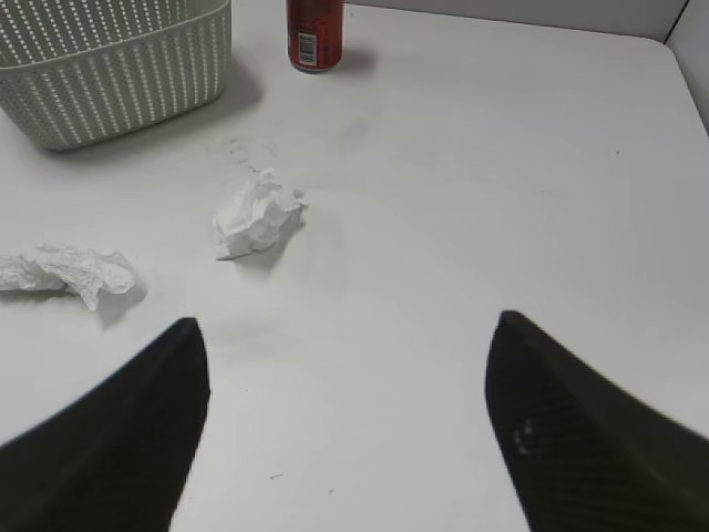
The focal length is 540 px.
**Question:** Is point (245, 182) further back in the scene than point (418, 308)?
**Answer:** Yep.

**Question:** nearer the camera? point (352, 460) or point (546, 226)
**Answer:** Point (352, 460).

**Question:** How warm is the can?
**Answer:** I can't tell the can's temperature from a photo.

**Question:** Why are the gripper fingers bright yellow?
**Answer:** The gripper fingers aren't yellow; they are black.

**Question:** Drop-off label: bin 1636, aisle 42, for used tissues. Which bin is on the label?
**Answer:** Bin 1636

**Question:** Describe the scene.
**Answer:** Two crumpled white tissues lie on a pale table, with a grey-green perforated basket at the upper left and the lower part of a red can at the top. Two dark, blurry gripper fingers reach in from the bottom corners. The right side of the table is mostly empty.

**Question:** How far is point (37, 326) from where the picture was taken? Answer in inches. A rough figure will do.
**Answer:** Approximately 14 inches.

